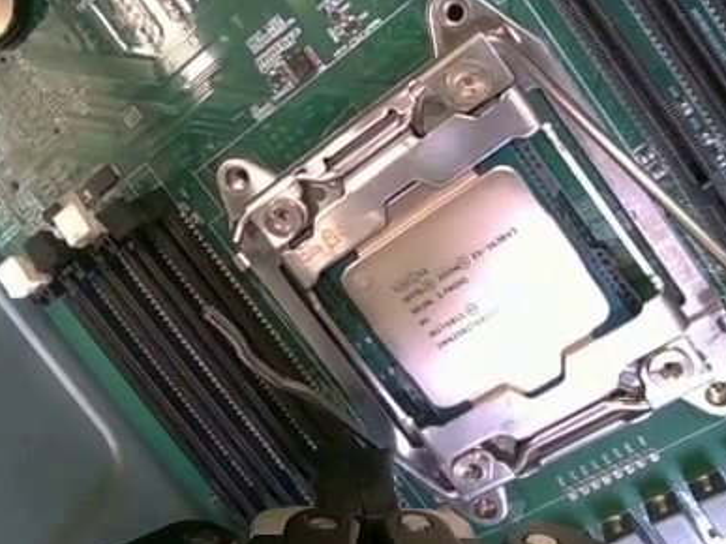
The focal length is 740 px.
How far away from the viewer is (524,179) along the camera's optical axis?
0.146 m

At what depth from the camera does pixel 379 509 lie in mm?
123

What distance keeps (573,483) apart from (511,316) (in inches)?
1.76

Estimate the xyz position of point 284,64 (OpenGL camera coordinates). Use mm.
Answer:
(-16, 43, -151)

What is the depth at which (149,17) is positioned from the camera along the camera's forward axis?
152mm

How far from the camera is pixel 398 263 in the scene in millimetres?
152

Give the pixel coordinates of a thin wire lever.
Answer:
(252,366)

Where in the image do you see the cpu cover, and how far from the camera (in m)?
[430,154], 0.145 m

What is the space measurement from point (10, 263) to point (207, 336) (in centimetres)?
4.6

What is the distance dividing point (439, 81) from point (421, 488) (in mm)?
93

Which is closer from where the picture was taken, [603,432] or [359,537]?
[359,537]

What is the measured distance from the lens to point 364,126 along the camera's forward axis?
148mm

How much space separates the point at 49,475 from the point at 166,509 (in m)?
0.035

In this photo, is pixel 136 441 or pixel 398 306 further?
pixel 136 441

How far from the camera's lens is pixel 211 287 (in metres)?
0.165

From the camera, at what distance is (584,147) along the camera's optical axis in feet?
0.477

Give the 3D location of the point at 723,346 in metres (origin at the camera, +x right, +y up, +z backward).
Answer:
(0.071, -0.015, -0.153)

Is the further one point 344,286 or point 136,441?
point 136,441

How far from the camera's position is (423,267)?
15.2 centimetres
